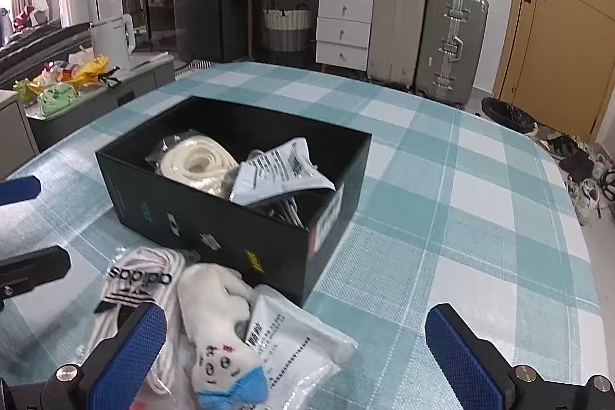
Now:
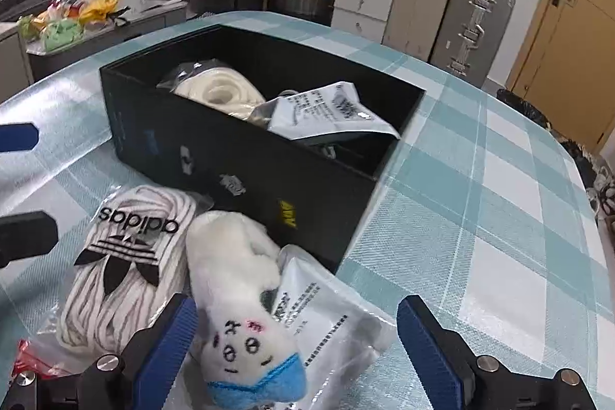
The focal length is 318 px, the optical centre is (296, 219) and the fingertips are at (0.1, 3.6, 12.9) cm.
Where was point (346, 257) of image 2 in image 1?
[314, 289]
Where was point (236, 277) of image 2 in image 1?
[214, 314]
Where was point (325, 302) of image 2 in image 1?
[290, 328]
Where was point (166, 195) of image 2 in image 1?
[160, 254]
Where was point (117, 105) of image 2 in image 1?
[114, 181]
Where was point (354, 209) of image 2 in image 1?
[301, 254]
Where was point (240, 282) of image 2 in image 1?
[218, 317]
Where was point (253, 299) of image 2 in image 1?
[227, 329]
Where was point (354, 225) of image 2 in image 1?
[304, 265]
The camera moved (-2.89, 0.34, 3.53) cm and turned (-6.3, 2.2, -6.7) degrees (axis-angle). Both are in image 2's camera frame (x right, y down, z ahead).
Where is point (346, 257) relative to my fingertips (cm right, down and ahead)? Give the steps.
Same point in image 1: (314, 289)
Lens distortion: small
Corrected for the turn = (314, 289) rotated by (6.3, -2.2, 6.7) degrees = (295, 254)
Disparity in x = 295 - 346 = -51 px
Pixels from centre = 295 - 296 = -1 px
Depth = (focal length * move right - pixels from centre * move ahead) / disparity = (318 * (-2.89) - (-1) * 3.53) / (-51) = (-919.02 - (-3.53)) / (-51) = -915.49 / (-51) = 18.0 cm
Right of the camera = (x - centre x) * depth / focal length = (346 - 296) * 18.0 / 318 = 2.8 cm
Down from the camera = (y - centre y) * depth / focal length = (257 - 219) * 18.0 / 318 = 2.2 cm
Offset = (right, down, depth) - fingertips = (2.8, 2.2, 18.0) - (0.1, 3.6, 12.9) = (2.7, -1.4, 5.1) cm
If I closed now, would that point be between the fingertips? no
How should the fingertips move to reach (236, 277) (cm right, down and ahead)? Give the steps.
Same point in image 1: (214, 314)
Lens distortion: too large to triangulate
Depth by eye ~ 12.0 cm
Right of the camera ~ -2.4 cm
Down from the camera ~ 2.3 cm
Offset = (right, down, depth) - fingertips = (-2.4, 2.3, 12.0) - (0.1, 3.6, 12.9) = (-2.5, -1.3, -0.9) cm
If I closed now, would that point be between the fingertips? maybe
